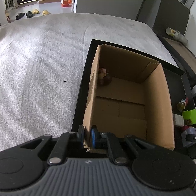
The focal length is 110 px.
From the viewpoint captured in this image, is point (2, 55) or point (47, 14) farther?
point (47, 14)

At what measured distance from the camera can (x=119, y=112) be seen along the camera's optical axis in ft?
0.784

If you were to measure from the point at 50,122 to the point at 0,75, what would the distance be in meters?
0.225

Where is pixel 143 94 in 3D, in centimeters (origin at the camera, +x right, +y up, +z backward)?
(11.6, 1.0, -26.9)

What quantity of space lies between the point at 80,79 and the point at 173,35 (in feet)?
2.694

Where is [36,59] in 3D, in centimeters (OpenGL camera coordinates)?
(-17.7, 11.5, -27.9)

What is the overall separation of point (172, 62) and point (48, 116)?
0.525 m

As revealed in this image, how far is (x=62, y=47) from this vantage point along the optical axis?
0.323 metres

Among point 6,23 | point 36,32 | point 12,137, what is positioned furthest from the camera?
point 6,23

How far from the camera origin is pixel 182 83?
0.358 m

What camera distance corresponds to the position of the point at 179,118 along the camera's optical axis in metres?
0.265

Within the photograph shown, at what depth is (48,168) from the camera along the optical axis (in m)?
0.048

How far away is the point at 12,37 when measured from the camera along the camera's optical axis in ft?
1.083

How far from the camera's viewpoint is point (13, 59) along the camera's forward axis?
10.62 inches

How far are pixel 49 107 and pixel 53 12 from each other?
1.849 metres

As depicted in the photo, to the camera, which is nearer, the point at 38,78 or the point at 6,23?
the point at 38,78

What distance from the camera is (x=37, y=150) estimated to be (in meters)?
0.062
